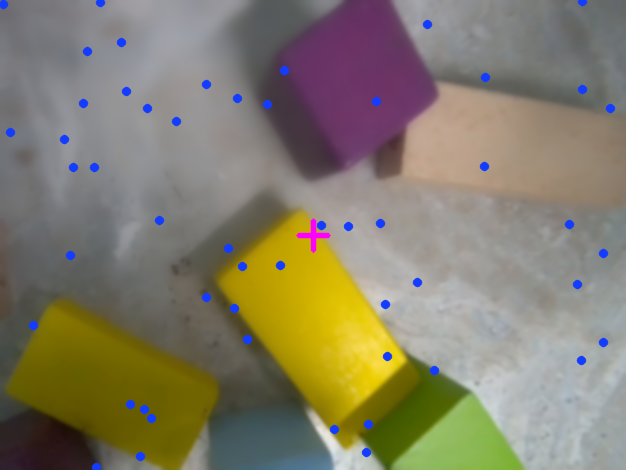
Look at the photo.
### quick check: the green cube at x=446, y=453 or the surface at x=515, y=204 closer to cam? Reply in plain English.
Between the green cube at x=446, y=453 and the surface at x=515, y=204, the lens is nearest to the green cube at x=446, y=453.

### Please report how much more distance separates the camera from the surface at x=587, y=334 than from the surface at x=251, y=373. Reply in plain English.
The depth of the surface at x=587, y=334 exceeds that of the surface at x=251, y=373 by 3.6 cm.

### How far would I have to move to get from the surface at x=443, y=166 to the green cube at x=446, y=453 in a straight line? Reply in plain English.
Going straight from the surface at x=443, y=166 to the green cube at x=446, y=453 covers 7.2 cm.

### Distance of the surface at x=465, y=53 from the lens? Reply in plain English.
The surface at x=465, y=53 has a depth from the camera of 13.9 cm.

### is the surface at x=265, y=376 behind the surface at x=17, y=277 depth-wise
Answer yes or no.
Yes.

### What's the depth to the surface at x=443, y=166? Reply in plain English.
Relative to the camera, the surface at x=443, y=166 sits at a depth of 12.2 cm.

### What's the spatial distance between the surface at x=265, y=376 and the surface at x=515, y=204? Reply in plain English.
The segment joining the surface at x=265, y=376 and the surface at x=515, y=204 has a length of 9.8 cm.

